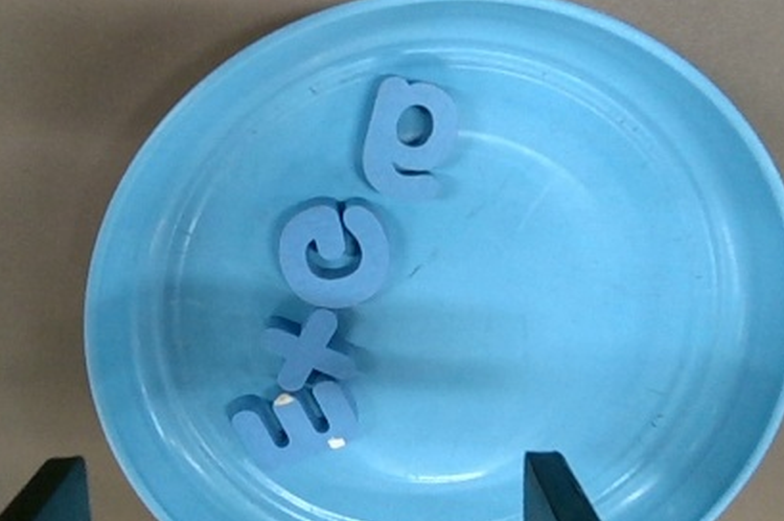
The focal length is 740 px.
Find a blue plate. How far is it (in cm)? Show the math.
Location: (591, 301)
Endpoints: (125, 470), (760, 145)
Apparent span = √((760 − 125)² + (470 − 145)²) = 713 px
True span ≈ 19.2 cm
Depth = focal length × true span ÷ apparent span = 740 × 19.2 ÷ 713 = 19.9 cm
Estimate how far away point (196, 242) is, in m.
0.207
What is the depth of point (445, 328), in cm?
22.3
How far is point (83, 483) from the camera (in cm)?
14.6
